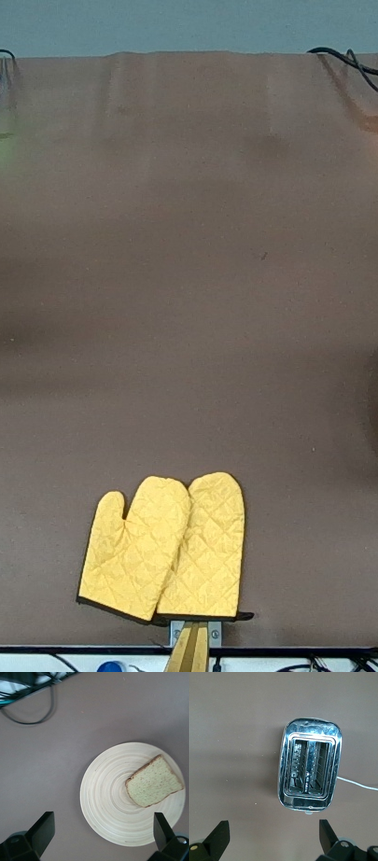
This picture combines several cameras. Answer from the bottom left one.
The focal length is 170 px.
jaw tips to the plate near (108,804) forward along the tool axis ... 33.1 cm.
